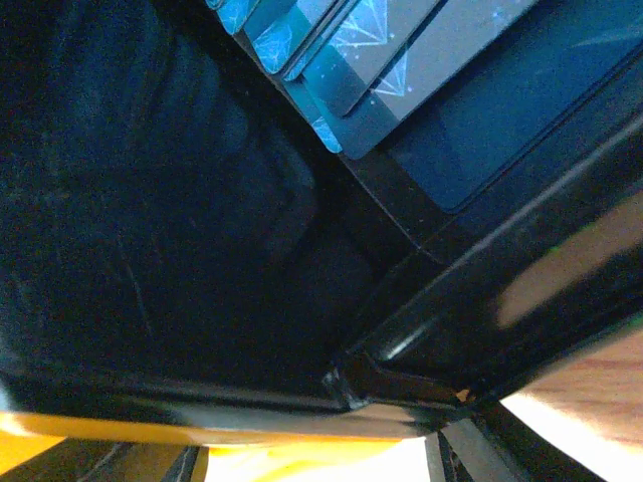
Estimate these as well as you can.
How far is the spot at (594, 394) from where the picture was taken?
8.3 cm
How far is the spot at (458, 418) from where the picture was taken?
7.2 cm
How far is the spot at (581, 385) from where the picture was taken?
8.4 cm
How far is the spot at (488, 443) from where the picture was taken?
6.1 cm
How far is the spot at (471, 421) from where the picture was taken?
6.8 cm
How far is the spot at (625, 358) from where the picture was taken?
7.7 cm
